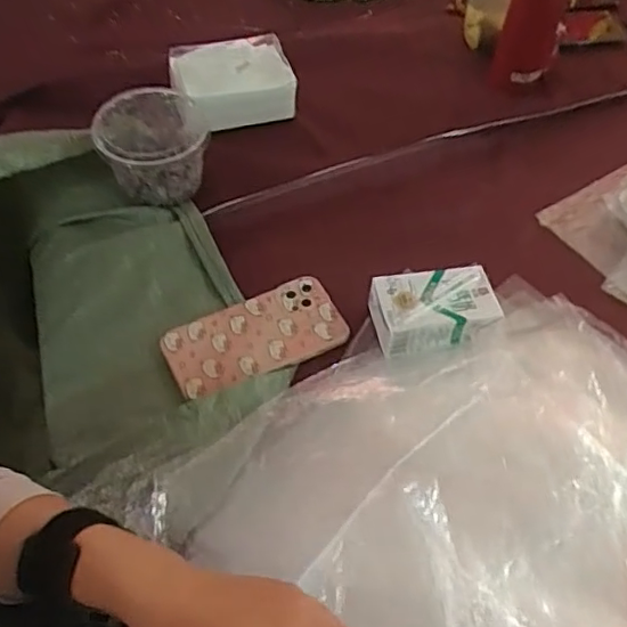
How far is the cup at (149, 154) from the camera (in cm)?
68.6
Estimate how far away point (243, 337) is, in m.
0.60
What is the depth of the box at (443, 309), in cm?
61.5
